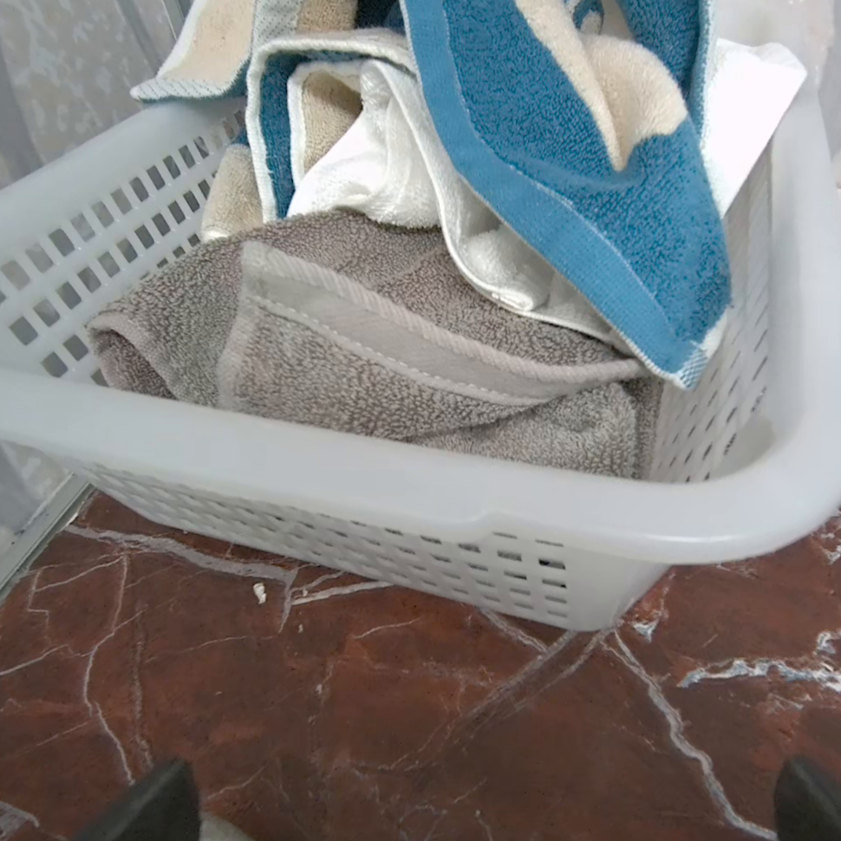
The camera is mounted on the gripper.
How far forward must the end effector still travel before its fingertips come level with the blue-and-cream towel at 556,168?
13.4 centimeters
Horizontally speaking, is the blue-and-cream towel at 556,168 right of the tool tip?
yes
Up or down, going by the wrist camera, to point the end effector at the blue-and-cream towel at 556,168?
up
